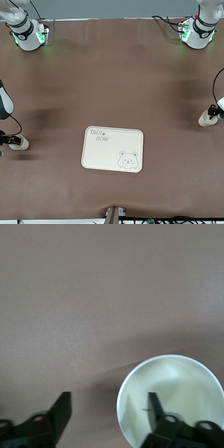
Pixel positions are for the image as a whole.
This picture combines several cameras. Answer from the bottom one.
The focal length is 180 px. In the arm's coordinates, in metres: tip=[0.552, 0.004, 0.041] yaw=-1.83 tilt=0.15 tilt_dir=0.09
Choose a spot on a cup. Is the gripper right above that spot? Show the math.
Cup: at (185, 377)
Where the gripper would land: (113, 393)
Error right in the image: about 0.078 m
Error up in the image: about 0.021 m
Image right, in the arm's axes = (cos(yaw), sin(yaw)) = (cos(-1.83), sin(-1.83)) = (-0.256, -0.967)
Image up, in the arm's axes = (-sin(yaw), cos(yaw)) = (0.967, -0.256)
Move = error right * image right + error up * image up = 0.078 * (-0.256, -0.967) + 0.021 * (0.967, -0.256) = (0.000, -0.081) m
New position = tip + move = (0.552, 0.004) + (0.000, -0.081) = (0.552, -0.077) m
Length of the move = sqrt(0.000^2 + (-0.081)^2) = 0.081 m
Lined up (within 0.02 m)? 0.081 >= 0.02, so no
